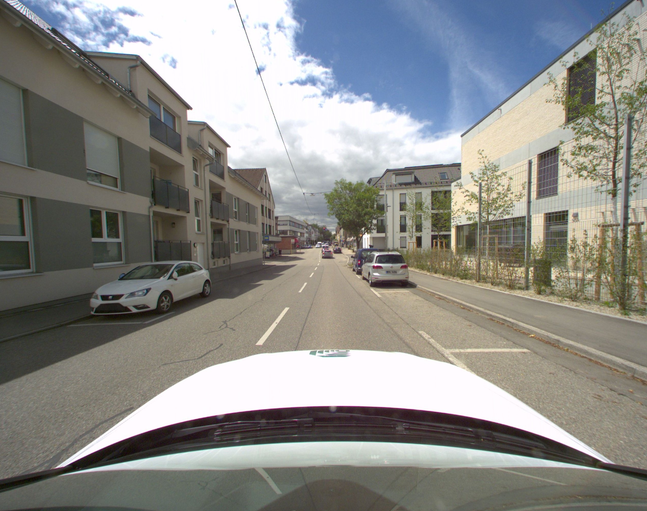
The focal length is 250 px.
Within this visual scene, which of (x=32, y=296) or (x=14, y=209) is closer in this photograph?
(x=32, y=296)

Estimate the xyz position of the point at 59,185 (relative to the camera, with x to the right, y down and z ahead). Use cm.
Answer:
(-809, -211, 770)

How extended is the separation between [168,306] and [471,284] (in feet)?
35.2

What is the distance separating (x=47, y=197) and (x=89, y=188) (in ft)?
4.82

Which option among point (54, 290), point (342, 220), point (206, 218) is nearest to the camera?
point (54, 290)

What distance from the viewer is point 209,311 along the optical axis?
6.79 meters

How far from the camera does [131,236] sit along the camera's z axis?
10446 mm

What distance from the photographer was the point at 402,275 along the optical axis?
422 inches

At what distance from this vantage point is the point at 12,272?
6.70m

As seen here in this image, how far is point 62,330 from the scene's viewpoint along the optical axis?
543 cm

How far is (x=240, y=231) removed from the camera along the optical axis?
76.2 ft

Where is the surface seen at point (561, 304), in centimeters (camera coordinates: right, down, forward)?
(589, 119, 608)

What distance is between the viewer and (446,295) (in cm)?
817

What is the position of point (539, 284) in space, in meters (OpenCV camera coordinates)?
(6.24, 0.82, 7.08)

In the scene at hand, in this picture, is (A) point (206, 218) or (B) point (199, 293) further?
(A) point (206, 218)

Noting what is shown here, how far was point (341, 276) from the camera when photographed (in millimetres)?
16071

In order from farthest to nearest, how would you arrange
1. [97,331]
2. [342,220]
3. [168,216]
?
[342,220], [168,216], [97,331]

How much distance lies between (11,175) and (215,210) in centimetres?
1123

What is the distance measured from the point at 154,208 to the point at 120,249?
2.64 m

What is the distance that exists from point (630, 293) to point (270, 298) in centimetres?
896

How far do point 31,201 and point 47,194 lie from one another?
15.4 inches

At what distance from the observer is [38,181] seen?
718 cm

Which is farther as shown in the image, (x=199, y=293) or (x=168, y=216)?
(x=168, y=216)
